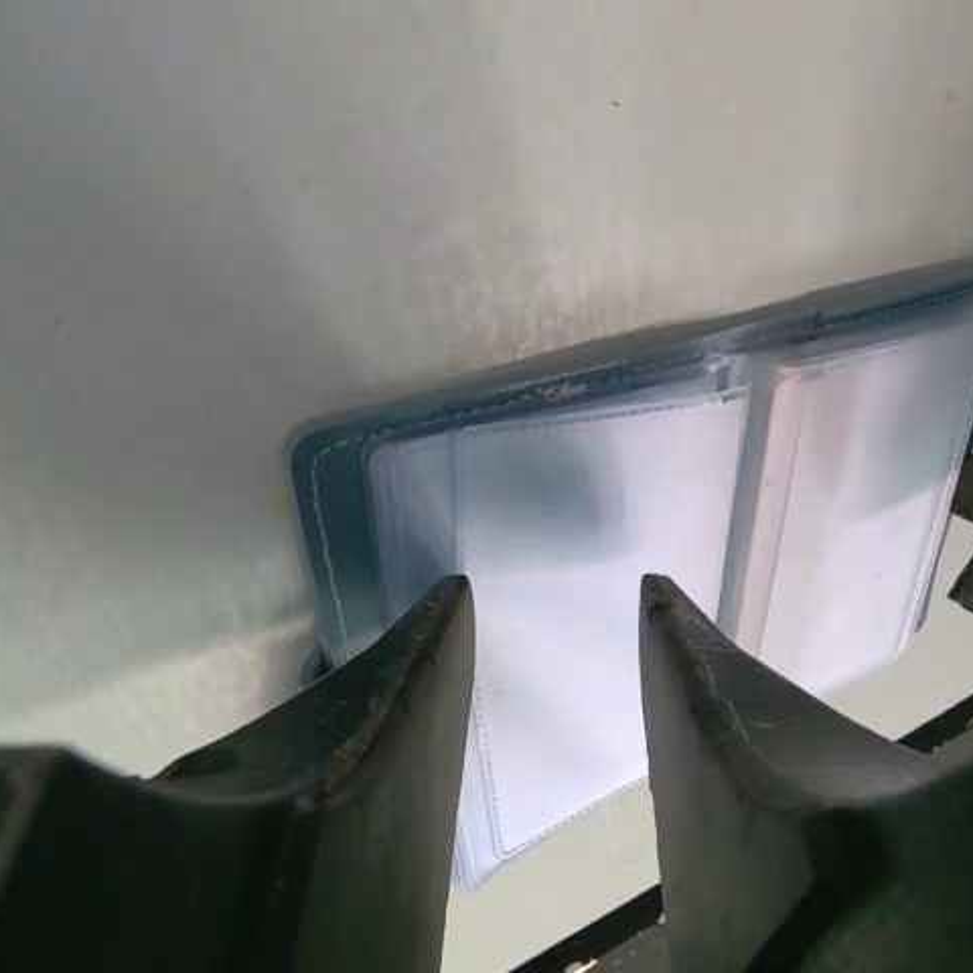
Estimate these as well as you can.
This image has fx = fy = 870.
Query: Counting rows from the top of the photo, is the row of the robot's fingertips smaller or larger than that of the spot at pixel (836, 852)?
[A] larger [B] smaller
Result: B
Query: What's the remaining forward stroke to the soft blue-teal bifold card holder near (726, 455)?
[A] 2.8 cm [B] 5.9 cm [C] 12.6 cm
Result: A
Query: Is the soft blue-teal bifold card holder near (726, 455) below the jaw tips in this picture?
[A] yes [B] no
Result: B
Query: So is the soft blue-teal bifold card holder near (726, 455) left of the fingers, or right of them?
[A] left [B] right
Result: B
